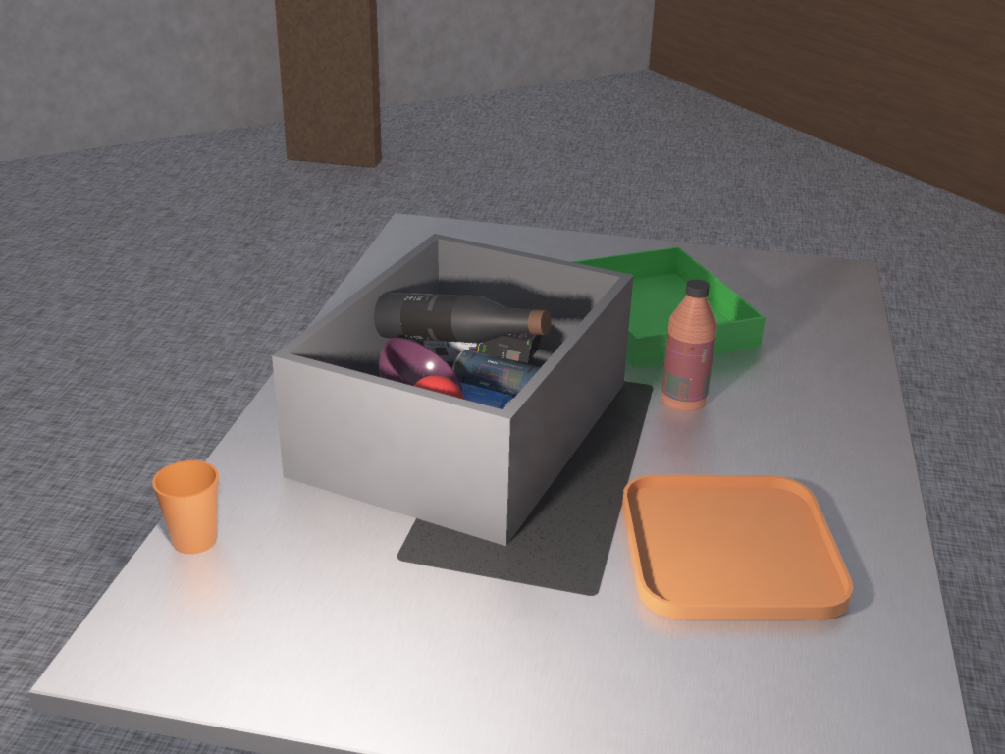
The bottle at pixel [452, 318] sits 1.4 metres from the camera.
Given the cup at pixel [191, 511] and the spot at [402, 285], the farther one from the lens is the spot at [402, 285].
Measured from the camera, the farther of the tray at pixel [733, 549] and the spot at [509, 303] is the spot at [509, 303].
